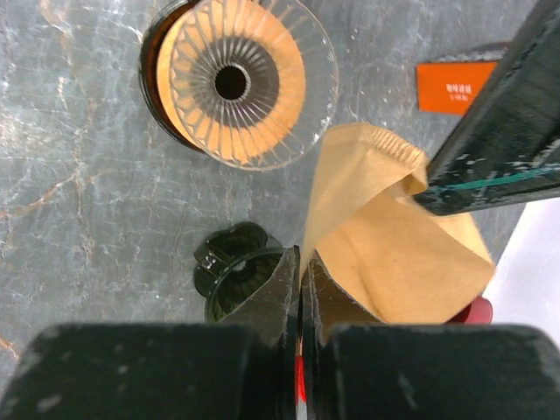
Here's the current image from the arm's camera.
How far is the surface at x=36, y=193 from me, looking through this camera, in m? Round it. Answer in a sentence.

The estimated depth of the surface at x=36, y=193 from the camera is 0.32m.

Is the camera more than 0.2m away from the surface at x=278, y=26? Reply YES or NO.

YES

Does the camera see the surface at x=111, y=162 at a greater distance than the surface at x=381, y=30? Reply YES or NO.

NO

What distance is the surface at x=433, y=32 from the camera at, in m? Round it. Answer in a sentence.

In this image, the depth of the surface at x=433, y=32 is roughly 0.41m.

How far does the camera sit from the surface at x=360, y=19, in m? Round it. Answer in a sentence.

Measured from the camera, the surface at x=360, y=19 is 0.37m away.

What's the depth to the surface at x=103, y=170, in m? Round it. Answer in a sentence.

The distance between the lens and the surface at x=103, y=170 is 0.33m.

